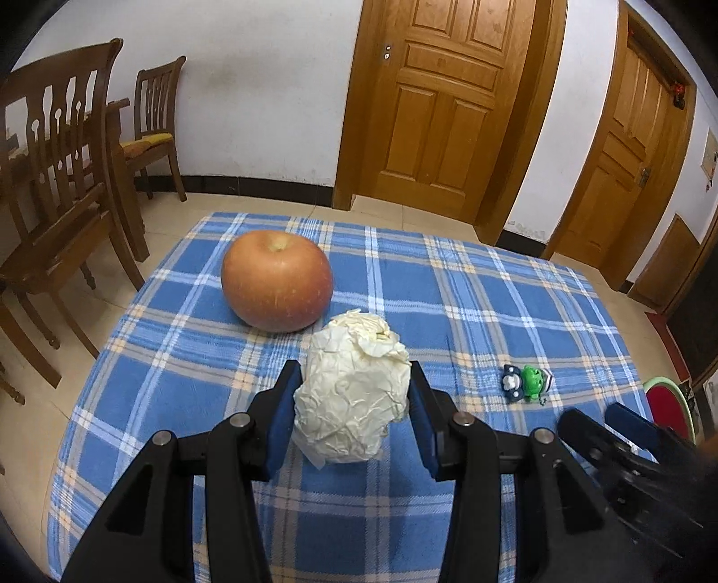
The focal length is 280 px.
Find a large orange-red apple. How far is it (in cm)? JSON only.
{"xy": [277, 280], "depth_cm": 15.4}
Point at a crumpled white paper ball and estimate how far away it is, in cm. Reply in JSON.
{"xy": [355, 386], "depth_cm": 9.2}
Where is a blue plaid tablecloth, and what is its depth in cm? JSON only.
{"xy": [471, 287], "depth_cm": 25.4}
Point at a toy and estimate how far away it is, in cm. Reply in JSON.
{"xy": [527, 381], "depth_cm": 16.5}
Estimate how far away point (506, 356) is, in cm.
19.8
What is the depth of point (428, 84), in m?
1.12
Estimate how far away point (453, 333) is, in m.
0.21
